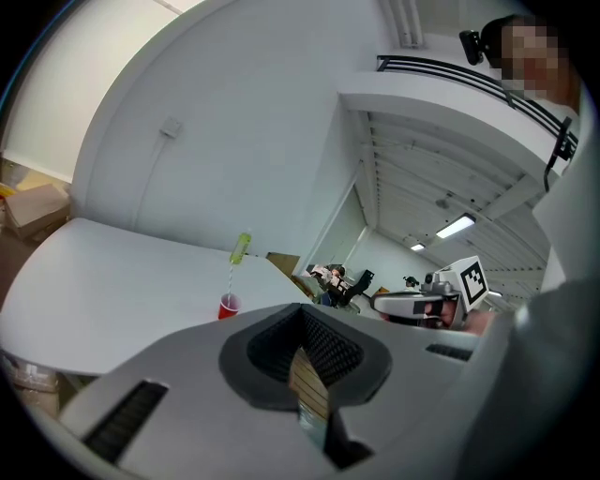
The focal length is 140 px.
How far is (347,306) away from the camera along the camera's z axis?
9.303 ft

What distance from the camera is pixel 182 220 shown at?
608mm

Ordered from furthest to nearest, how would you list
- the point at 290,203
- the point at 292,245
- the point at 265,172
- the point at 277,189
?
the point at 292,245 > the point at 290,203 > the point at 277,189 > the point at 265,172

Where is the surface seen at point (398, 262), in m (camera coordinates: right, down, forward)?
(3.613, 0.859, 4.516)

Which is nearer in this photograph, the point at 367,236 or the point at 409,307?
the point at 409,307

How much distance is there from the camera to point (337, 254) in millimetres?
3785

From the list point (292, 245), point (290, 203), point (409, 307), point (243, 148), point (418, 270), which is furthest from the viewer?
point (418, 270)

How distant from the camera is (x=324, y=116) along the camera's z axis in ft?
3.119

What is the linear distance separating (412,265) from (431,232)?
1997 millimetres

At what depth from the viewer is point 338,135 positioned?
1.203 meters

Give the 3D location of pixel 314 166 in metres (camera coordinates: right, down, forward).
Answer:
(0.132, -0.650, 1.186)

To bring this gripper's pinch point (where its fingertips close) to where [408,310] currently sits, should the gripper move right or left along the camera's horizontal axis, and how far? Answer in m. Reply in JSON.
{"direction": "right", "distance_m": 0.146}

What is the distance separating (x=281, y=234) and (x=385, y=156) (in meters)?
1.862

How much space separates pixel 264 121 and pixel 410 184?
2375 mm

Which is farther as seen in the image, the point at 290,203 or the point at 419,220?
the point at 419,220

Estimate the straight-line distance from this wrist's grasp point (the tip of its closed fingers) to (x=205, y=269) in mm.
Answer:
600

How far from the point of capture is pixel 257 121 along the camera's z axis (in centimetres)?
63.6

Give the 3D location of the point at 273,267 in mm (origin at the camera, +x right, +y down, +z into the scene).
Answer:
(-183, 201, 954)

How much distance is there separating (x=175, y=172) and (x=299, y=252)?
4.777ft

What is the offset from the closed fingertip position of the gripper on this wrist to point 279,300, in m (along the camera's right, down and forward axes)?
(-0.103, 0.240, 0.524)

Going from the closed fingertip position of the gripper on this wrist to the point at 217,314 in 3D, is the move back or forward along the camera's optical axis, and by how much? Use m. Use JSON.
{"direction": "forward", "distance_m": 0.267}

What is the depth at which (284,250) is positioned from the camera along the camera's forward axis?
1.476 meters

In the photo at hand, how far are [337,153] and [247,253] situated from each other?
4.322 ft

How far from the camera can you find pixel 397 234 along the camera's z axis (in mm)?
4389

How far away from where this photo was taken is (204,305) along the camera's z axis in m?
0.379

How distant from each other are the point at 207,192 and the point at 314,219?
119.0cm

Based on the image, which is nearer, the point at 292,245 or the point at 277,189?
the point at 277,189
